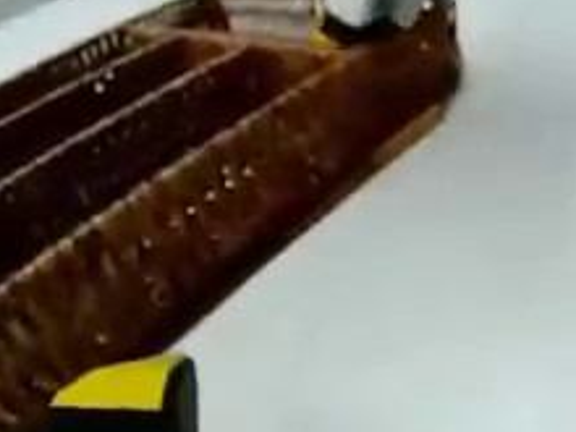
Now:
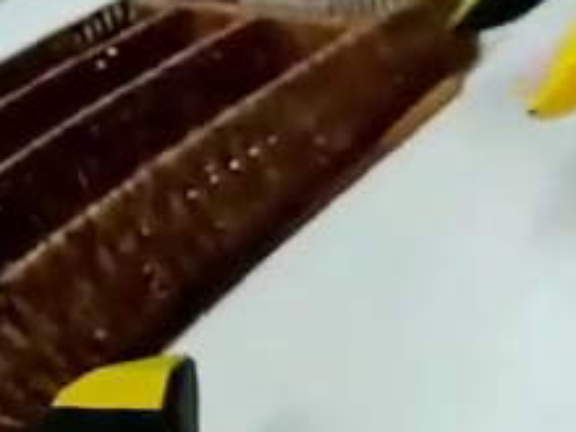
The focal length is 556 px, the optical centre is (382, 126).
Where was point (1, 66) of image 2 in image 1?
[1, 87]
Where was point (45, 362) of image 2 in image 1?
[49, 363]
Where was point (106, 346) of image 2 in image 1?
[106, 350]
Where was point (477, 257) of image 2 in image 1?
[457, 269]
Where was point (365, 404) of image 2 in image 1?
[351, 402]
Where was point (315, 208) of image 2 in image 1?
[304, 225]
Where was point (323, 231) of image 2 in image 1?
[312, 246]
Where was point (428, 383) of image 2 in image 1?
[410, 383]
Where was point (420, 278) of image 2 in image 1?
[403, 288]
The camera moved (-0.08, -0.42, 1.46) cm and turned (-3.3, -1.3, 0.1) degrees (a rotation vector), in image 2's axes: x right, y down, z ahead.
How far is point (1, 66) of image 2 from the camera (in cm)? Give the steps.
Match in image 1: (1, 87)
Lens distortion: too large to triangulate
Estimated depth ≈ 31.7 cm
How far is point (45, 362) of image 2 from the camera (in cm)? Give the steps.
Match in image 1: (49, 363)
Lens distortion: too large to triangulate
Estimated depth ≈ 13.8 cm
